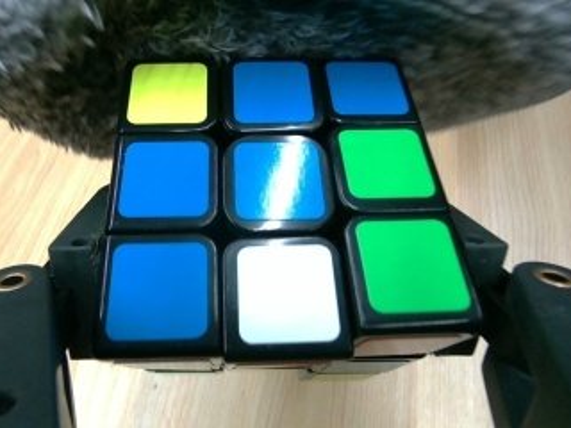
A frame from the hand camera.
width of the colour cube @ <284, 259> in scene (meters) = 0.06
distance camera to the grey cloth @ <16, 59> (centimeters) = 8
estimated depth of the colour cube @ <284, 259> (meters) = 0.07
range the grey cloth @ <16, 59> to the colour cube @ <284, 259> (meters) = 0.07
